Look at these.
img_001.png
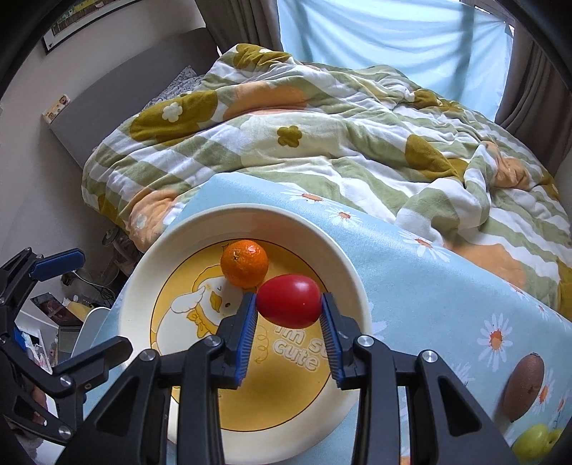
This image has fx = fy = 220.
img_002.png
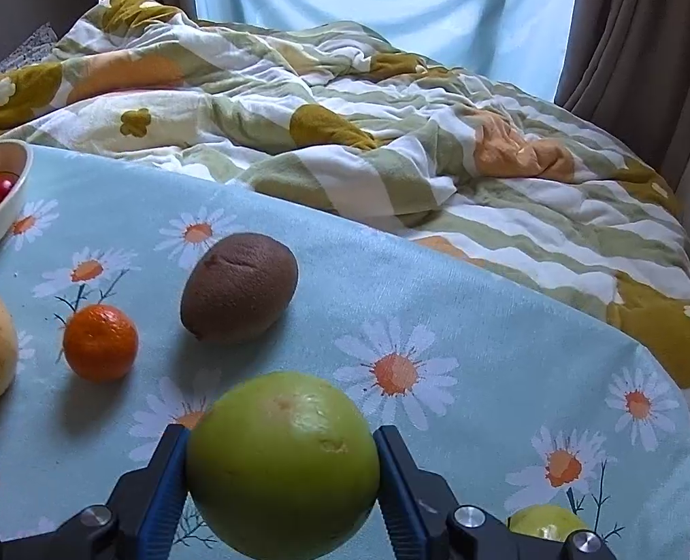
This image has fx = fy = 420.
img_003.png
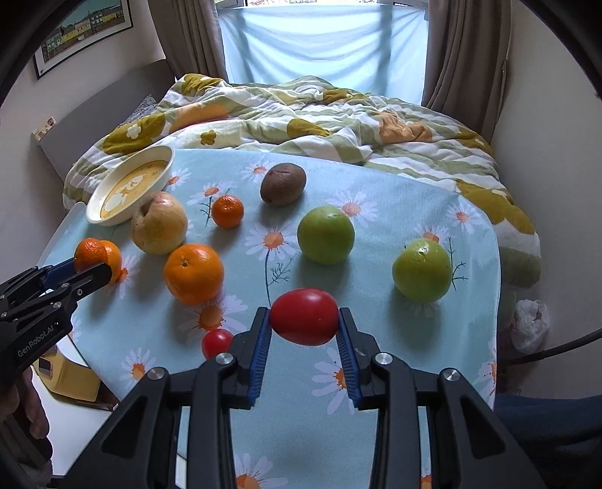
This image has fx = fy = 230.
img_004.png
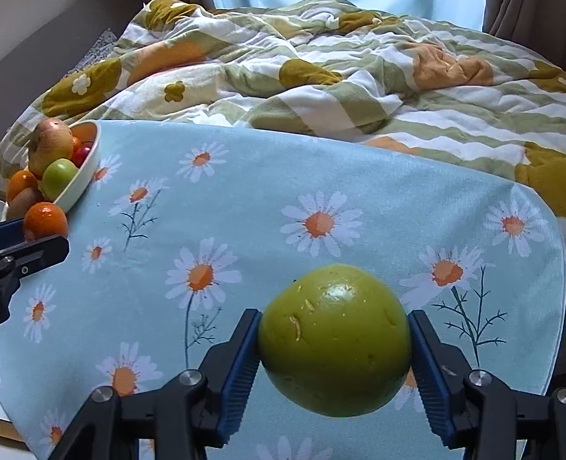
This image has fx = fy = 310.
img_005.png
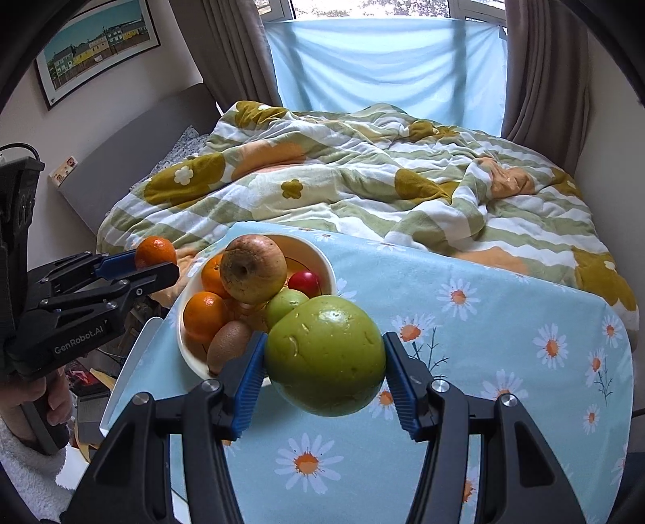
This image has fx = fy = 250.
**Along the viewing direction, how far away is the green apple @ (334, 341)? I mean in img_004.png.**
Along the camera's viewing axis, the green apple @ (334, 341) is 8.7 cm out.

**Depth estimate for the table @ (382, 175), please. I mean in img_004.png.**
The table @ (382, 175) lies at roughly 24.8 cm from the camera.

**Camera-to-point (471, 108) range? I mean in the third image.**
Point (471, 108) is at a depth of 80.7 cm.

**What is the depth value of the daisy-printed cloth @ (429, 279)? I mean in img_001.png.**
The distance between the lens and the daisy-printed cloth @ (429, 279) is 16.0 cm.

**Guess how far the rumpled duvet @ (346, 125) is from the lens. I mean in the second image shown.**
The distance from the camera to the rumpled duvet @ (346, 125) is 64.9 cm.

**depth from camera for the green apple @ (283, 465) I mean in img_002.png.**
The depth of the green apple @ (283, 465) is 8.5 cm.

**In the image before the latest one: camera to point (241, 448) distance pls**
Point (241, 448) is at a depth of 15.4 cm.

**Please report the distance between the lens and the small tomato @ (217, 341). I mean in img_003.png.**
In camera coordinates, the small tomato @ (217, 341) has a depth of 16.2 cm.

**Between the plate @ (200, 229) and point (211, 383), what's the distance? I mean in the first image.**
Measured point to point, the plate @ (200, 229) and point (211, 383) are 14.9 cm apart.

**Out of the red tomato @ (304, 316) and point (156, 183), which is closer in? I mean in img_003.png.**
Out of the red tomato @ (304, 316) and point (156, 183), closest to the camera is the red tomato @ (304, 316).

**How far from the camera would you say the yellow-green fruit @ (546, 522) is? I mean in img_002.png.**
The estimated depth of the yellow-green fruit @ (546, 522) from the camera is 11.6 cm.

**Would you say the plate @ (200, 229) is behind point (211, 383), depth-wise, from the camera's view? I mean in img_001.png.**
yes

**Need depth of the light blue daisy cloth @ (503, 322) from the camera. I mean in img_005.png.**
The distance from the camera to the light blue daisy cloth @ (503, 322) comes out to 22.8 cm.

